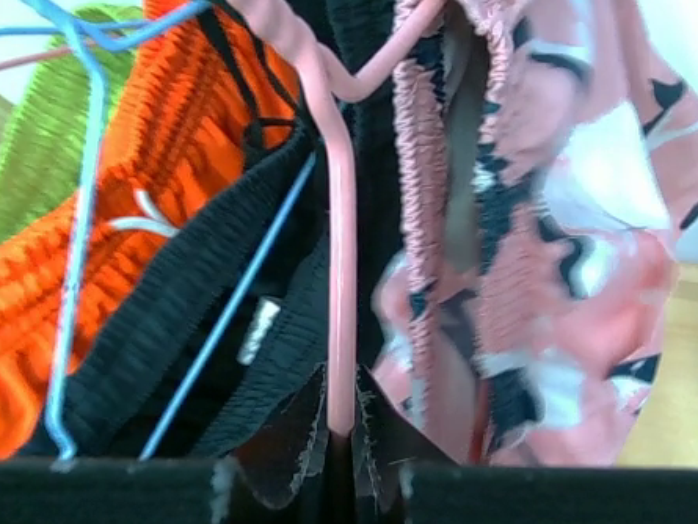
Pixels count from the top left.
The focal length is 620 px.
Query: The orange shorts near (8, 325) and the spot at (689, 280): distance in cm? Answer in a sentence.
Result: The actual distance between the orange shorts near (8, 325) and the spot at (689, 280) is close to 49 cm.
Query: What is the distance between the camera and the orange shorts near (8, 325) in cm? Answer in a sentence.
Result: From where the picture was taken, the orange shorts near (8, 325) are about 28 cm away.
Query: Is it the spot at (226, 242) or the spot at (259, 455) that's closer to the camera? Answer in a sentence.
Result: Weighing the spot at (226, 242) against the spot at (259, 455) for camera distance, the nearer is the spot at (259, 455).
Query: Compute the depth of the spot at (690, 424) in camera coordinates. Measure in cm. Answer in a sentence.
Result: Looking through the camera, the spot at (690, 424) is about 50 cm away.
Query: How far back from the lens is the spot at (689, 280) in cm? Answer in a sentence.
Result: The spot at (689, 280) has a depth from the camera of 51 cm.
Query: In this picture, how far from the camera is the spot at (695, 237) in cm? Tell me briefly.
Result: The scene depth at the spot at (695, 237) is 57 cm.
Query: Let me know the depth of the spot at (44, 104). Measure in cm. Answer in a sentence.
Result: The distance from the camera to the spot at (44, 104) is 34 cm.
